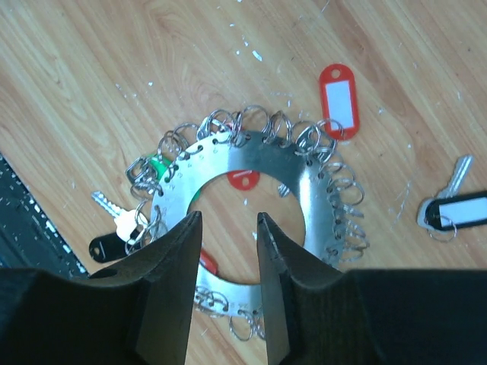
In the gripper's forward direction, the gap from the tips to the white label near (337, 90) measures 3 in.
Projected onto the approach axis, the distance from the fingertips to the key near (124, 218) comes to 2 in.
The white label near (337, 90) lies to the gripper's right.
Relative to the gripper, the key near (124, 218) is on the left.
